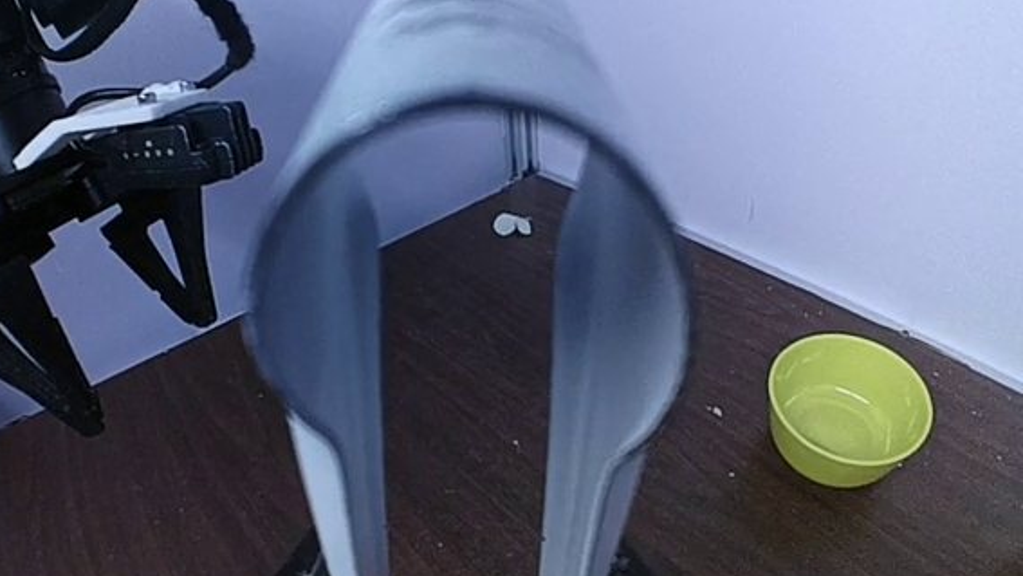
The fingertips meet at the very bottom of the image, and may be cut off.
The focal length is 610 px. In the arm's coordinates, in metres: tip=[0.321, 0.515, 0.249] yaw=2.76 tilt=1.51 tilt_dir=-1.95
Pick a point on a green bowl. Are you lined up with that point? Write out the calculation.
Green bowl: pixel (848, 408)
Going straight down, the gripper lands: below the image
Offset right in the image ≈ 0.244 m
Offset up in the image ≈ 0.192 m
Image right, in the arm's axes = (cos(yaw), sin(yaw)) = (cos(2.76), sin(2.76)) = (-0.928, 0.372)
Image up, in the arm's axes = (-sin(yaw), cos(yaw)) = (-0.372, -0.928)
Move = offset right · image right + offset up · image up = 0.244 · (-0.928, 0.372) + 0.192 · (-0.372, -0.928) = (-0.298, -0.087) m
Target = tip + move = (0.321, 0.515) + (-0.298, -0.087) = (0.023, 0.428) m
Distance to move = √((-0.298)² + (-0.087)²) = 0.310 m
Lined up (within 0.02 m)? 0.310 ≥ 0.02, so no
